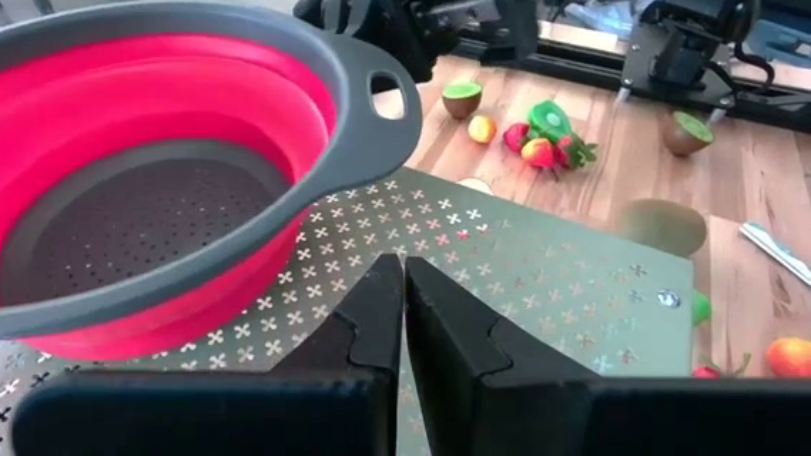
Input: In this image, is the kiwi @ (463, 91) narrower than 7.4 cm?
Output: Yes
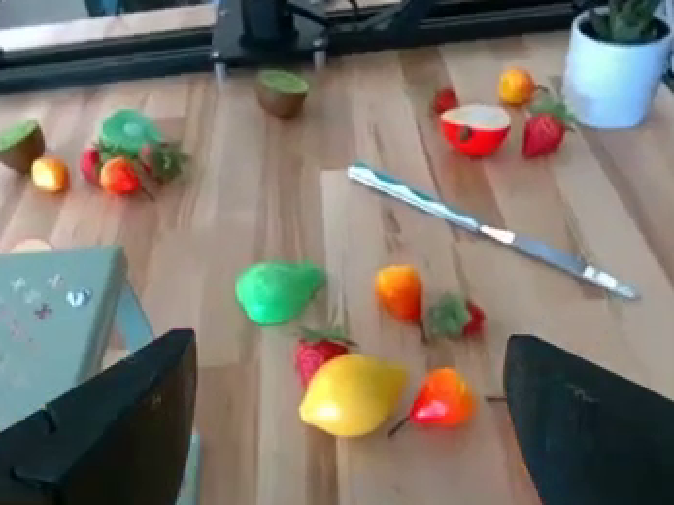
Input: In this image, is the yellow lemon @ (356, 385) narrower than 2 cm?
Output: No
